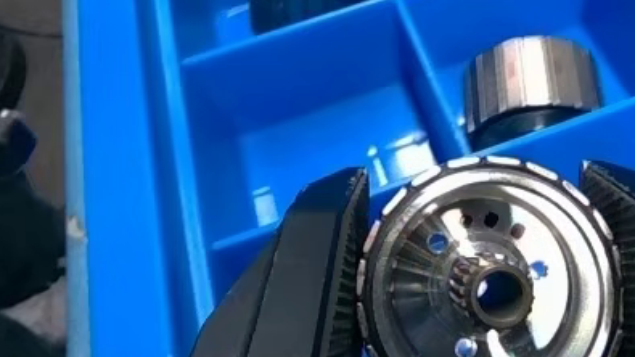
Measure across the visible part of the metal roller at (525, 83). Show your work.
True size ≈ 3.4 cm
Opposite edges: (465, 104), (592, 61)
Size in the image = √((592 - 465)² + (104 - 61)²) = 134 px
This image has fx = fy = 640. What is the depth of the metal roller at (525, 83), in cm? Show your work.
Depth = focal length · true size / size in the image = 640 · 3.4 / 134 = 16.2 cm
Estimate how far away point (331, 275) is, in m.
0.07
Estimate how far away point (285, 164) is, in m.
0.17
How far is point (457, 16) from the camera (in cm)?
17.1
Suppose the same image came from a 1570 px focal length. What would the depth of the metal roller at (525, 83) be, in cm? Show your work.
Depth = focal length · true size / size in the image = 1570 · 3.4 / 134 = 39.8 cm
